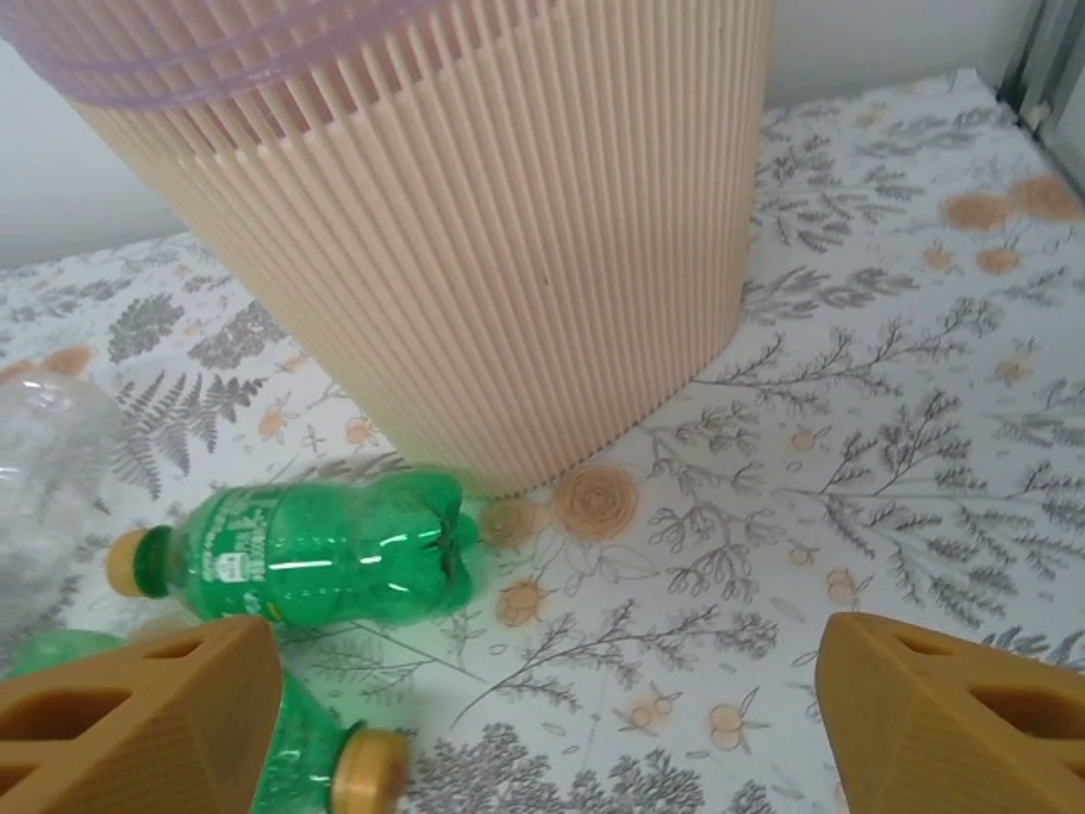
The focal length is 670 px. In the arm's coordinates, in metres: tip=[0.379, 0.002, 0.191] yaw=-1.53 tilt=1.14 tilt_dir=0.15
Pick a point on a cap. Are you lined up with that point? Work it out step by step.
Cap: at (370, 772)
Where the gripper would land, going straight down: (665, 811)
Error right in the picture ≈ -0.096 m
Error up in the picture ≈ 0.011 m
Picture right, in the arm's axes = (cos(yaw), sin(yaw)) = (cos(-1.53), sin(-1.53)) = (0.041, -0.999)
Picture up, in the arm's axes = (-sin(yaw), cos(yaw)) = (0.999, 0.041)
Move = error right · picture right + error up · picture up = -0.096 · (0.041, -0.999) + 0.011 · (0.999, 0.041) = (0.007, 0.096) m
Goal = tip + move = (0.379, 0.002) + (0.007, 0.096) = (0.386, 0.098) m
Length of the move = √(0.007² + 0.096²) = 0.096 m
Lined up (within 0.02 m)? 0.096 ≥ 0.02, so no
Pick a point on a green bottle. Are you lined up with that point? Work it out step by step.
Green bottle: at (307, 555)
Where the gripper would land, going straight down: (665, 811)
Error right in the picture ≈ -0.121 m
Error up in the picture ≈ 0.081 m
Picture right, in the arm's axes = (cos(yaw), sin(yaw)) = (cos(-1.53), sin(-1.53)) = (0.041, -0.999)
Picture up, in the arm's axes = (-sin(yaw), cos(yaw)) = (0.999, 0.041)
Move = error right · picture right + error up · picture up = -0.121 · (0.041, -0.999) + 0.081 · (0.999, 0.041) = (0.076, 0.124) m
Goal = tip + move = (0.379, 0.002) + (0.076, 0.124) = (0.455, 0.126) m
Length of the move = √(0.076² + 0.124²) = 0.145 m
Lined up (within 0.02 m)? 0.145 ≥ 0.02, so no
